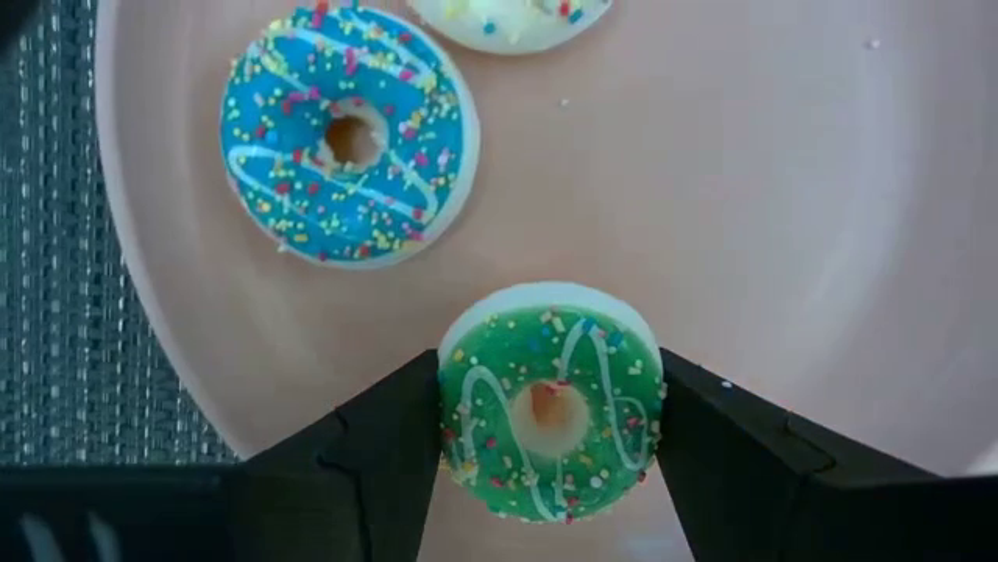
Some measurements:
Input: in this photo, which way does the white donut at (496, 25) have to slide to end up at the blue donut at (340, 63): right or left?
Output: Left.
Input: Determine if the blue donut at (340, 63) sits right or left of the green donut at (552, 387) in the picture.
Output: Left.
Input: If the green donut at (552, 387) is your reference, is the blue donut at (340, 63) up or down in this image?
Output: Up.
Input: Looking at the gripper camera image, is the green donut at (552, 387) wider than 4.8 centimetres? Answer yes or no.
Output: No.
